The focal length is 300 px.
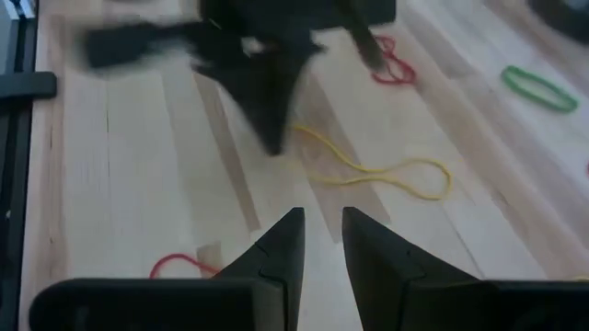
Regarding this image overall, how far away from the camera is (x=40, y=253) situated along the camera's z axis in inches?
7.15

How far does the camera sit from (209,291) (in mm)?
36

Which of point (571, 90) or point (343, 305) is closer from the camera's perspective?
point (343, 305)

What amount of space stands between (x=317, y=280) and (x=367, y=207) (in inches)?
2.54

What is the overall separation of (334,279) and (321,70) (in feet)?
0.622

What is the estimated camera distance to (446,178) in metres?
0.238

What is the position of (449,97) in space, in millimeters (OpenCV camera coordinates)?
(146, -67, 285)

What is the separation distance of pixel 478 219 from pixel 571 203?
86mm

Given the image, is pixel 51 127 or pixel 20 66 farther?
pixel 20 66

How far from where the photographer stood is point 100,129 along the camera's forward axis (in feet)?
0.752

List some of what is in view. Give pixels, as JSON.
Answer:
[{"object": "red band", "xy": [179, 265]}, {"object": "yellow band", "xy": [386, 172]}]

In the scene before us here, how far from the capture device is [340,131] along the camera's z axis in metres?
0.251

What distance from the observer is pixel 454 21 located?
1.148ft

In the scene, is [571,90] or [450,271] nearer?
[450,271]

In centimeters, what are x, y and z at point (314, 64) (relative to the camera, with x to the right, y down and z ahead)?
(1.7, -9.9, 28.9)

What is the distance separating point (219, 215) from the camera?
205mm

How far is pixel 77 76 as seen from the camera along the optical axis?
0.829 ft

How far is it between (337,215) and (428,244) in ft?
0.219
